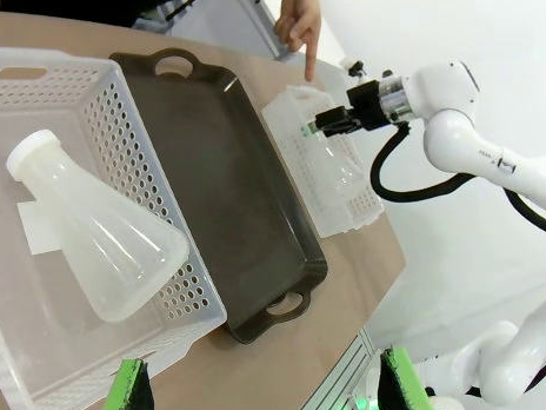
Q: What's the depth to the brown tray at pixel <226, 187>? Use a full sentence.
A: The brown tray at pixel <226, 187> lies at roughly 61.2 cm from the camera.
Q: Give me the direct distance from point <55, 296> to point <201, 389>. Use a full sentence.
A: The distance separating point <55, 296> and point <201, 389> is roughly 18.9 cm.
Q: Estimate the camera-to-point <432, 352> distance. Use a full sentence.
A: The distance between the lens and point <432, 352> is 161.9 cm.
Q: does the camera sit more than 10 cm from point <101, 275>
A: yes
